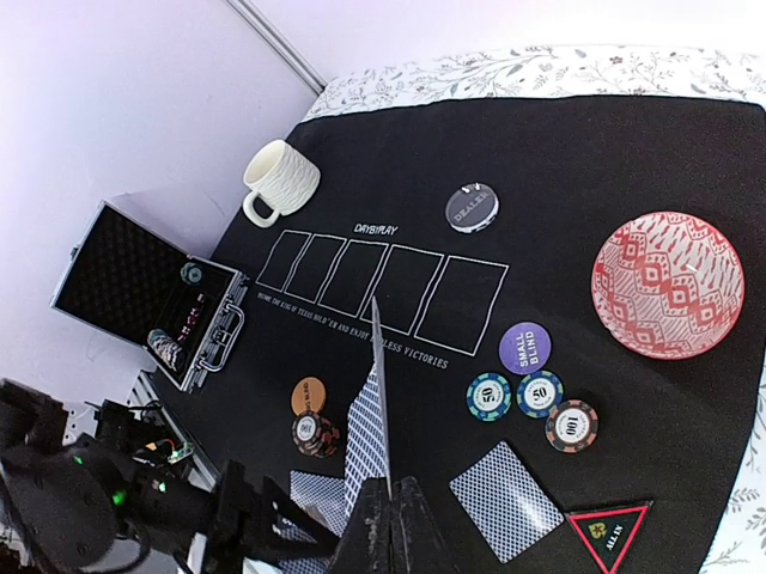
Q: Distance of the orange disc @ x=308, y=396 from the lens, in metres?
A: Roughly 0.443 m.
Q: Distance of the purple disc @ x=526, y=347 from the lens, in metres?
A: Roughly 0.334 m.
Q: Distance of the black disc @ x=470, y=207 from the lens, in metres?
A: Roughly 0.435 m.
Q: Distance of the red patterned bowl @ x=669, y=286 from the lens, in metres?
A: Roughly 0.276 m.
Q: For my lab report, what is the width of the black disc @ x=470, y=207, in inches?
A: Looks like 2.4 in.
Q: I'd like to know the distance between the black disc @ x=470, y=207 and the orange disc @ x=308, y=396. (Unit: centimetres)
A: ~27.8 cm
